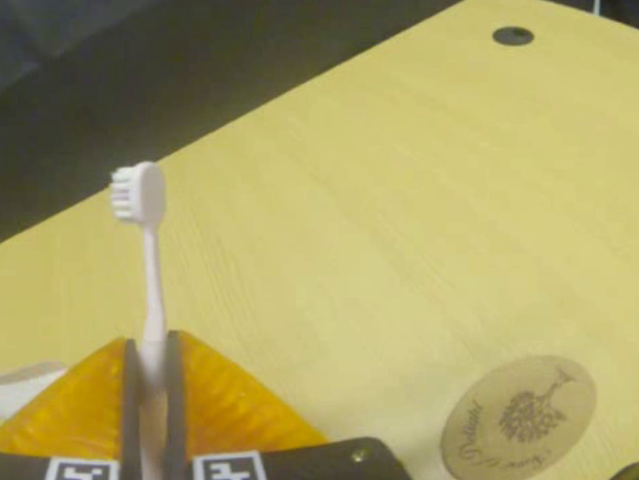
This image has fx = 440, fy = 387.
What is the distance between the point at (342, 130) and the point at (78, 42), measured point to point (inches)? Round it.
Roughly 13 in
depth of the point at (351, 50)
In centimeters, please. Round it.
Roughly 57 cm
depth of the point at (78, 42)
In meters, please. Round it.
Roughly 0.40 m
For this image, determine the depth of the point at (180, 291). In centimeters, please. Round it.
Roughly 36 cm
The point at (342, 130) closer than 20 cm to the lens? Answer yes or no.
No
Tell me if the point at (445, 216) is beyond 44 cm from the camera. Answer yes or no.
No
